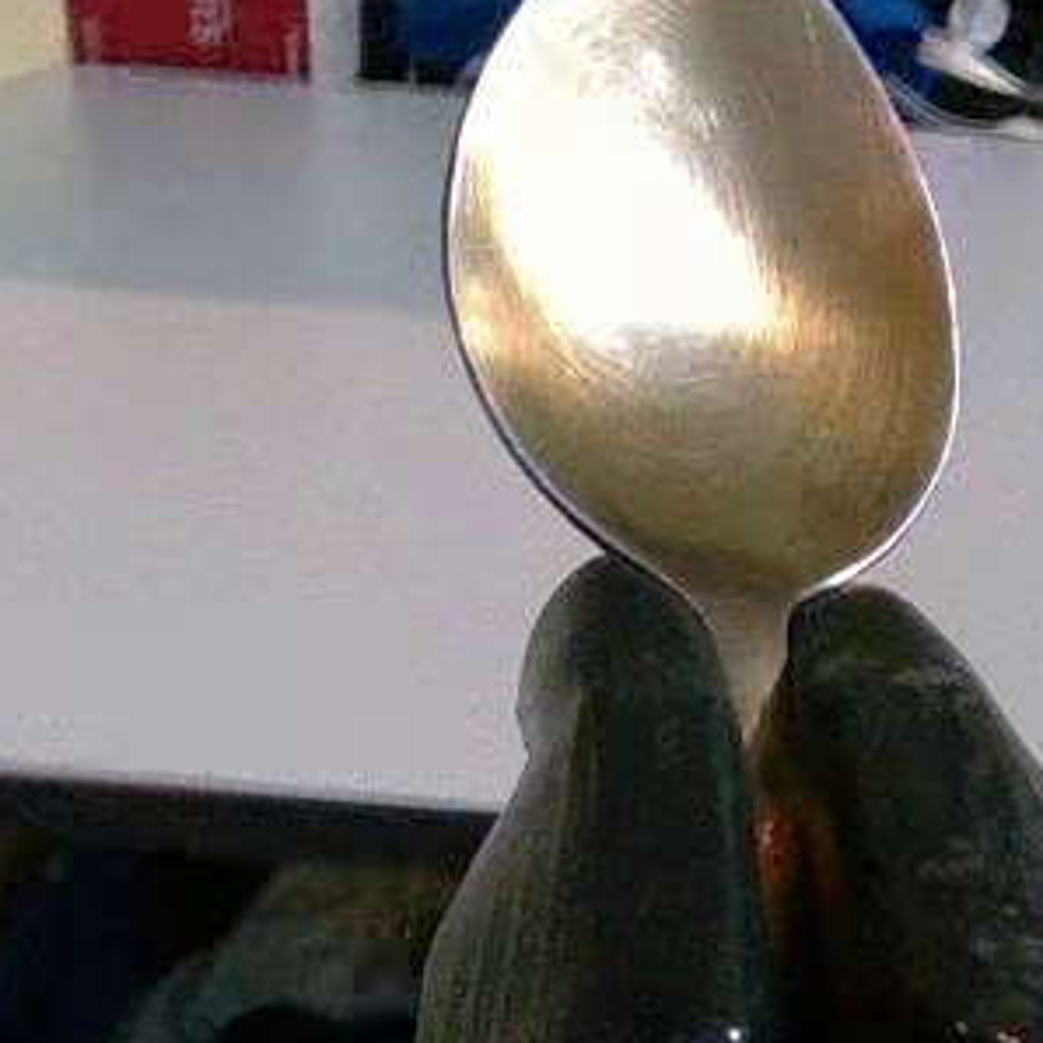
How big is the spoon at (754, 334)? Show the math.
Actual span ≈ 5.3 cm
Endpoints: (508, 21), (904, 525)
Span in pixels = √((904 - 508)² + (525 - 21)²) = 641 px
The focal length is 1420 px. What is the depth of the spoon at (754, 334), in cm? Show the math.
Distance from the camera = focal length · actual span / span in pixels = 1420 · 5.3 / 641 = 11.7 cm
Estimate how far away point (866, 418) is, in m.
0.122
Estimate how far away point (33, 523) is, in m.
0.327
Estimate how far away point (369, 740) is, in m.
0.259
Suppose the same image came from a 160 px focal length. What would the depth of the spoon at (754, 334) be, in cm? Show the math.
Distance from the camera = focal length · actual span / span in pixels = 160 · 5.3 / 641 = 1.3 cm
